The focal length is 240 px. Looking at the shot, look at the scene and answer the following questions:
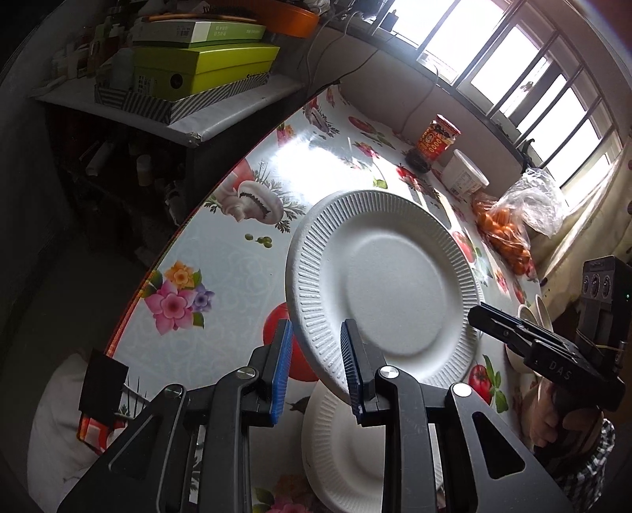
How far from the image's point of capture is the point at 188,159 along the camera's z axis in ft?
1.046

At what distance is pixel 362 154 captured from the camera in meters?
0.396

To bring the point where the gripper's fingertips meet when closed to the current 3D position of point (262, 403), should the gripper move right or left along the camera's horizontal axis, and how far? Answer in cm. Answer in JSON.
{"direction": "left", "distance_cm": 1.7}

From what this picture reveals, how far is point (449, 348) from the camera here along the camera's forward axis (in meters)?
0.162

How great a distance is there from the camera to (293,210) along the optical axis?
0.822ft

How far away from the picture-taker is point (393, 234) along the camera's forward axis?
0.637 ft

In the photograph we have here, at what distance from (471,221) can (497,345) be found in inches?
12.38

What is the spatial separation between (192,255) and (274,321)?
84 millimetres

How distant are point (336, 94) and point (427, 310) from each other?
1.805ft

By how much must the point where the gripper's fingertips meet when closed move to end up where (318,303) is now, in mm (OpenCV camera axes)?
(3, -12, 9)

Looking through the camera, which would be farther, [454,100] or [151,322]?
[454,100]

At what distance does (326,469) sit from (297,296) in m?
0.126

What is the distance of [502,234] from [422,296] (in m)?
0.473

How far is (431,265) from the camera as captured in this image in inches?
7.82

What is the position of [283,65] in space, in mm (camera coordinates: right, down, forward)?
(-88, -561, 507)

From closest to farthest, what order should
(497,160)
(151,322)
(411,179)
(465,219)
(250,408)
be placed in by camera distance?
(250,408) < (151,322) < (411,179) < (465,219) < (497,160)

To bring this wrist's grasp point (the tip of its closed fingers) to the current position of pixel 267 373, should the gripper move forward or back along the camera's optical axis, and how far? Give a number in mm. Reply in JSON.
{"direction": "back", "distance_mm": 49}

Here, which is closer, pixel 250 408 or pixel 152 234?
pixel 250 408

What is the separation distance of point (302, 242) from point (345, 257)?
0.037 meters

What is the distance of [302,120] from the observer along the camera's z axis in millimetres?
341

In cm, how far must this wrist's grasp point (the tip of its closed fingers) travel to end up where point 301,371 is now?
6.0

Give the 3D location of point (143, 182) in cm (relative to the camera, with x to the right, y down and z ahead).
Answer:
(-43.3, -20.8, 47.9)

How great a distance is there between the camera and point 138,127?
0.251m

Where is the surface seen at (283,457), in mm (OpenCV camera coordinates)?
(-22, 134, 128)

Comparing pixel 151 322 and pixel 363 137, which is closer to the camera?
pixel 151 322

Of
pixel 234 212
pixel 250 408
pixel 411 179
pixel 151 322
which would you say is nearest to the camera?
pixel 250 408

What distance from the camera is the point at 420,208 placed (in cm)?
20.2
